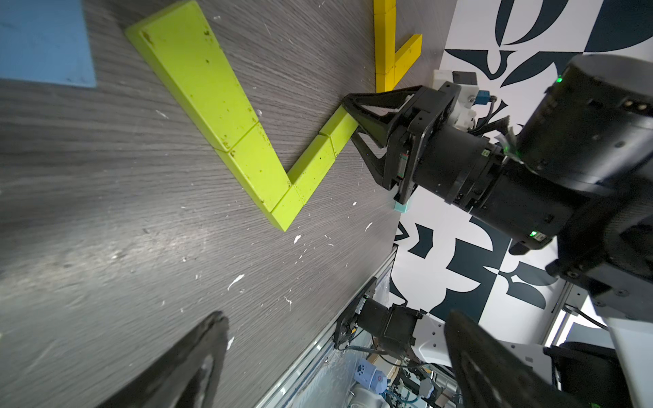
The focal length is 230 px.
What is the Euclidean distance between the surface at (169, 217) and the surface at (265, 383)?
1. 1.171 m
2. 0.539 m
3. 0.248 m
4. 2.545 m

3

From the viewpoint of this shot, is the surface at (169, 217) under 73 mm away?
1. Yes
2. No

2

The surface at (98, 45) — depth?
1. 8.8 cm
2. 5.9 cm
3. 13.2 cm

1

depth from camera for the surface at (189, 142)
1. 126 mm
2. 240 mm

1

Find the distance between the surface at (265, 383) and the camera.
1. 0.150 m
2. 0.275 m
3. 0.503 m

2

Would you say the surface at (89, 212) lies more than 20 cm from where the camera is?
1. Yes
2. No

2

